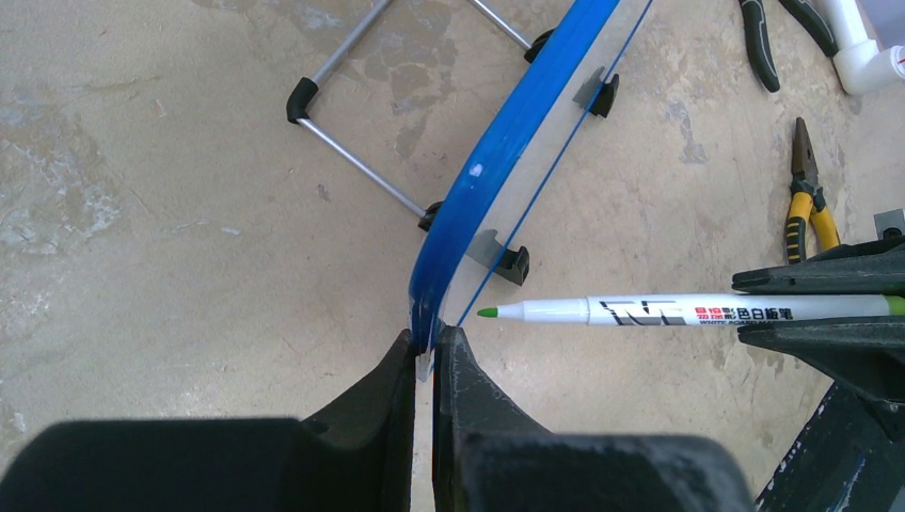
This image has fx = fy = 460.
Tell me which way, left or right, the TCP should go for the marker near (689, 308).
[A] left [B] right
[B] right
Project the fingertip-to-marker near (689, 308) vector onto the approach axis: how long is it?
0.007 m
